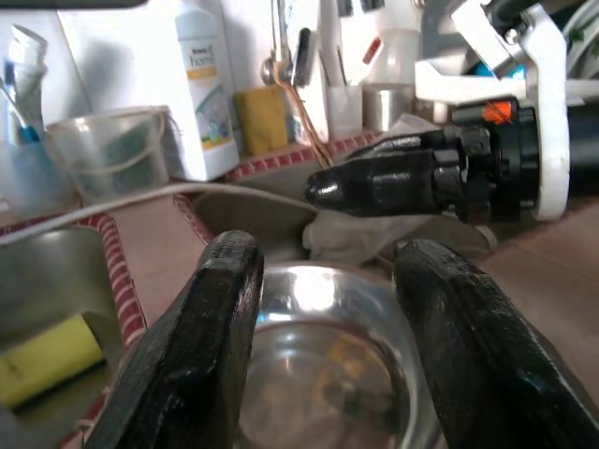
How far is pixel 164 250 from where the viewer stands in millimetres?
325

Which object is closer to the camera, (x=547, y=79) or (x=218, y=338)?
(x=218, y=338)

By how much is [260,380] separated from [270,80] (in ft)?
1.539

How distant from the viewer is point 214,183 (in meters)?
0.469

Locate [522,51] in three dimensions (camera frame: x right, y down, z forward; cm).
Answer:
(9.2, -7.1, 15.6)

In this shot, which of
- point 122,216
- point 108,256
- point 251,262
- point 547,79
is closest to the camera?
point 251,262

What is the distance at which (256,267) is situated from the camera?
95 millimetres

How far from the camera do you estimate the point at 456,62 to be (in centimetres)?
63.4

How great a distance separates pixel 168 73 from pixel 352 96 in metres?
0.283

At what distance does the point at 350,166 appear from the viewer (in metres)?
0.197

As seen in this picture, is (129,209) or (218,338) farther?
(129,209)

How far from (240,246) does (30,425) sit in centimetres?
42.6

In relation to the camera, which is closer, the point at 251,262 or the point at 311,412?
the point at 251,262

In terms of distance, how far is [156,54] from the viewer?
42.0cm

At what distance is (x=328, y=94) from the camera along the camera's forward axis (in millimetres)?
564

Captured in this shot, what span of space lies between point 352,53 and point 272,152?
0.229 metres

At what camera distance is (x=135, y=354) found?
6.1 cm

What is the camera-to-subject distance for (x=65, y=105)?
1.508 ft

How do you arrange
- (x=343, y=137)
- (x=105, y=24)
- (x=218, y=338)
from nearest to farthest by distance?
(x=218, y=338)
(x=105, y=24)
(x=343, y=137)

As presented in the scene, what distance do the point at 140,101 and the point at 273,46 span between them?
199 mm

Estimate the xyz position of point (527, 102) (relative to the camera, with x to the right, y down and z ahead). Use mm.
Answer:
(103, -55, 171)

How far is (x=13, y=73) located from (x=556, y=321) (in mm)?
487

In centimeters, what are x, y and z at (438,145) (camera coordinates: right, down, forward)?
(6.8, -3.8, 18.7)
